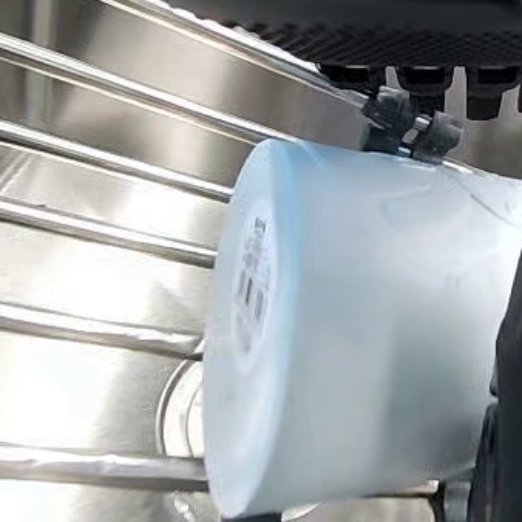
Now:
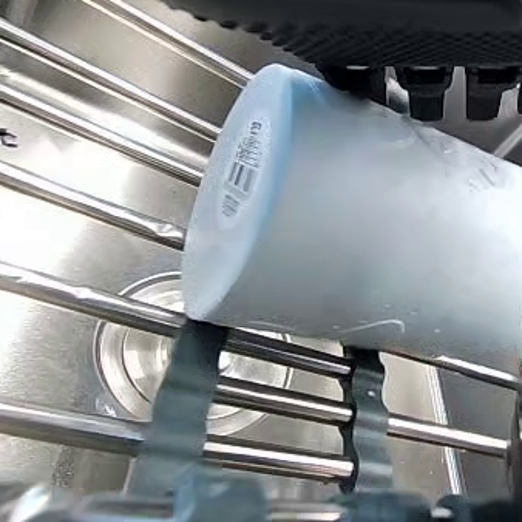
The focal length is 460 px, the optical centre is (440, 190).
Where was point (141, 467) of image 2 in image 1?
out of view
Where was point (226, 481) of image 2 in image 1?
out of view
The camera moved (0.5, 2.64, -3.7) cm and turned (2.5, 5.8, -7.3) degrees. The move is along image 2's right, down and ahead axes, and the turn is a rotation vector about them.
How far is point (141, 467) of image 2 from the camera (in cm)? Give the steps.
In image 1: out of view, so can't triangulate
Depth ≈ 9.5 cm
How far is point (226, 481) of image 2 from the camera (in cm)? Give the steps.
In image 1: out of view, so can't triangulate
Depth ≈ 8.2 cm
